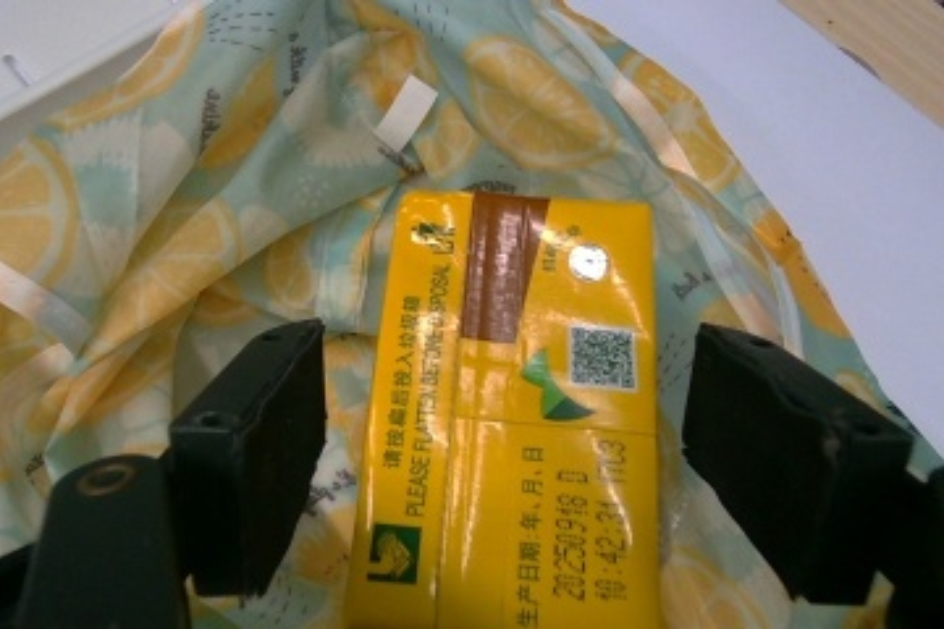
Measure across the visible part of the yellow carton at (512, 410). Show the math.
Physical size ≈ 3.9 cm
Endpoints: (371, 410), (654, 410)
Size in the image = 654 - 371 = 283 px
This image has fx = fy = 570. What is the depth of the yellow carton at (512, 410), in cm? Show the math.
Distance = focal length · physical size / size in the image = 570 · 3.9 / 283 = 7.9 cm
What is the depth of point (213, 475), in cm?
6.6
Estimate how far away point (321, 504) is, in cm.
17.1
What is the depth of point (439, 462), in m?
0.075
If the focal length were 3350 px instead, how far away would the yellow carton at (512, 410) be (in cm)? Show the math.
Distance = focal length · physical size / size in the image = 3350 · 3.9 / 283 = 46.2 cm
